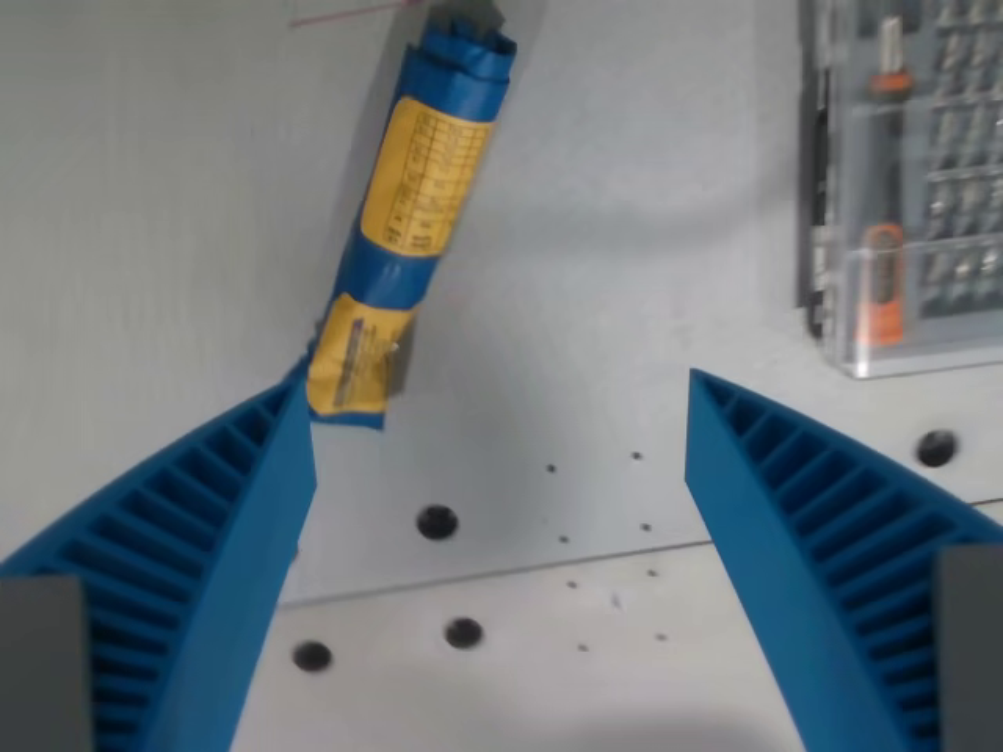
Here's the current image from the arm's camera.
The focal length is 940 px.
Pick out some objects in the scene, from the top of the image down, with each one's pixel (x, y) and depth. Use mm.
- blue and yellow tube: [452, 86], 296 mm
- clear plastic toolbox: [908, 238], 341 mm
- orange screwdriver: [881, 315], 351 mm

